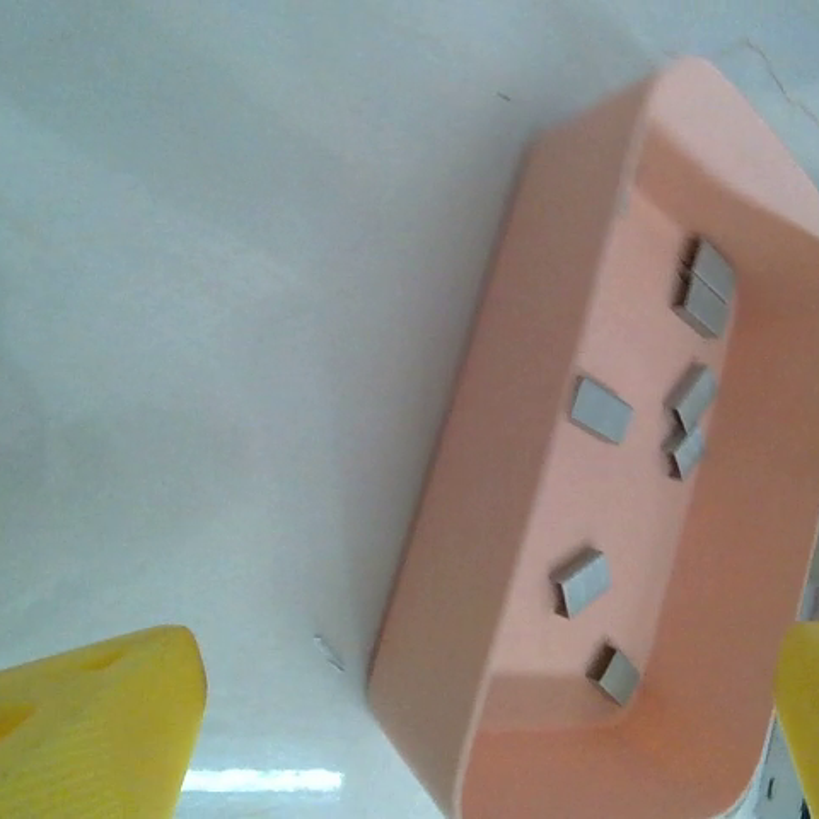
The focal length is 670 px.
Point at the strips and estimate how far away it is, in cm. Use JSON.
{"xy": [599, 410], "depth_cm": 19.6}
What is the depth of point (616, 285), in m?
0.20
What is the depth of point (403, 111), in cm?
15.1
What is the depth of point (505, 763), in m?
0.17
